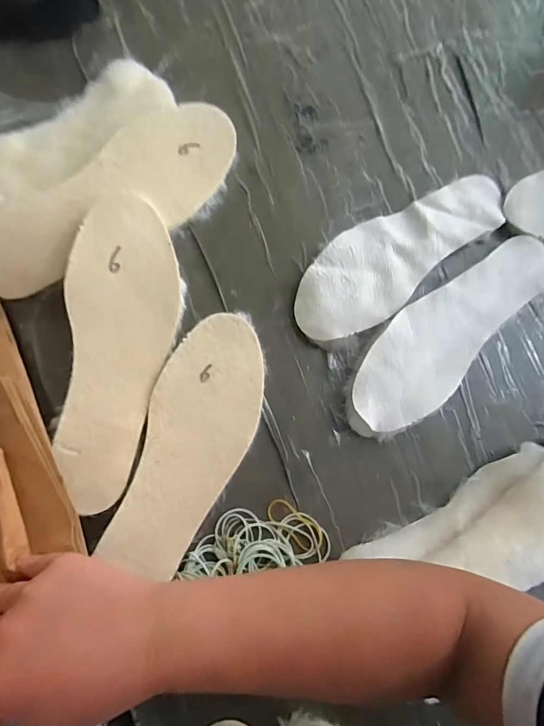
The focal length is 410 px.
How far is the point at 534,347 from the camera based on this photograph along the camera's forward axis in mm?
423

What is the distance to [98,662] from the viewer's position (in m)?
0.217

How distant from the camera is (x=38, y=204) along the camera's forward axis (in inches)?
14.76

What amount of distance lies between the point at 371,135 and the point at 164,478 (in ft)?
1.366

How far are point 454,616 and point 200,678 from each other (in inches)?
6.10

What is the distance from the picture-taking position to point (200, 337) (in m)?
0.374

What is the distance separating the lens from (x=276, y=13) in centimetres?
47.4

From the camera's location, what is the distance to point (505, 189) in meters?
0.442

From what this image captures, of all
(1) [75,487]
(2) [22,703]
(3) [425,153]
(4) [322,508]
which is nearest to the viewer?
(2) [22,703]

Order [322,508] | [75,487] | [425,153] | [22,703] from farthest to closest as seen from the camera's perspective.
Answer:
1. [425,153]
2. [322,508]
3. [75,487]
4. [22,703]

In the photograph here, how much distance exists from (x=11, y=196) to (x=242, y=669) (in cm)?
42.0

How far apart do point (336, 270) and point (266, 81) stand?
0.234 m

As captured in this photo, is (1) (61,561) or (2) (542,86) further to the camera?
(2) (542,86)

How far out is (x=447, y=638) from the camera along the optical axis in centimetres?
23.3

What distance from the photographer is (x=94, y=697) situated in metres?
0.212

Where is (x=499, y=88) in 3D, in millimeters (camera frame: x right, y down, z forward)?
(267, -320, 478)

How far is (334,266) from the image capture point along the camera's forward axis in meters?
0.403

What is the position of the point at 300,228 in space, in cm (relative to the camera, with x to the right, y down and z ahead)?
(3.1, -14.1, 43.1)

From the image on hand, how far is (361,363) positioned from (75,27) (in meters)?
0.454

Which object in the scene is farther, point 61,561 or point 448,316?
point 448,316

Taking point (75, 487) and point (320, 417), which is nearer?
point (75, 487)

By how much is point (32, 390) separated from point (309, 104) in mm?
407

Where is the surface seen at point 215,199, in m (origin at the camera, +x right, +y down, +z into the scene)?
(-0.057, -0.165, 0.421)
